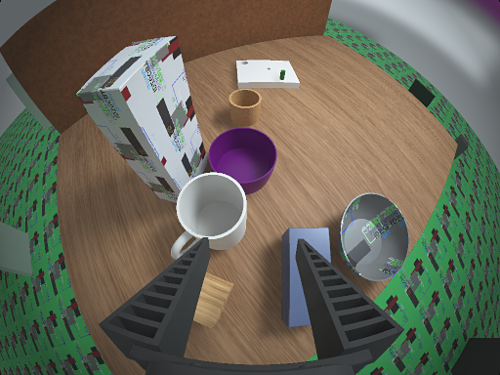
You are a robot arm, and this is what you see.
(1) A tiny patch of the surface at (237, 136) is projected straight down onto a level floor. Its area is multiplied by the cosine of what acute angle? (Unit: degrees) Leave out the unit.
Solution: 86
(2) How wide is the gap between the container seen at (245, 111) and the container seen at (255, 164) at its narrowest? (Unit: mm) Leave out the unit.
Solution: 45
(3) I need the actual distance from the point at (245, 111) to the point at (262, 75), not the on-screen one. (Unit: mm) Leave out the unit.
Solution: 168
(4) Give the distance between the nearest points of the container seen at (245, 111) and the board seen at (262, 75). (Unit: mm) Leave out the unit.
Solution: 71
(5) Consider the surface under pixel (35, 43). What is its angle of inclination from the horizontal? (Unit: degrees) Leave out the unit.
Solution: 90
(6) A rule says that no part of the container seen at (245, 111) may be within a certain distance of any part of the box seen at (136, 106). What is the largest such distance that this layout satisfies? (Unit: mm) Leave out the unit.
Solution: 94
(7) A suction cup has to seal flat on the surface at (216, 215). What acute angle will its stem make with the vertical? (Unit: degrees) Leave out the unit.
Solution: 0
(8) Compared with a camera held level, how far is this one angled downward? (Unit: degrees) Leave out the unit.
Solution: 64
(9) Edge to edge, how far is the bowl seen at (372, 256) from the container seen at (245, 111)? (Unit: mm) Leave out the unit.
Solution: 218
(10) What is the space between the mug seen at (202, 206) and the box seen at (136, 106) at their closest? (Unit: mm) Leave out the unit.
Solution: 15
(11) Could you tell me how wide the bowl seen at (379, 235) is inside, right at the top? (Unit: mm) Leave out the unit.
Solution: 124
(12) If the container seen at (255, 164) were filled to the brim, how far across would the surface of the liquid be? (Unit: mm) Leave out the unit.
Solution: 94
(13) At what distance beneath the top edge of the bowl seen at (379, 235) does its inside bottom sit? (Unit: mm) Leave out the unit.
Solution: 41
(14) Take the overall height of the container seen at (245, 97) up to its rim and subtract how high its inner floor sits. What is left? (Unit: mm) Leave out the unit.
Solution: 46
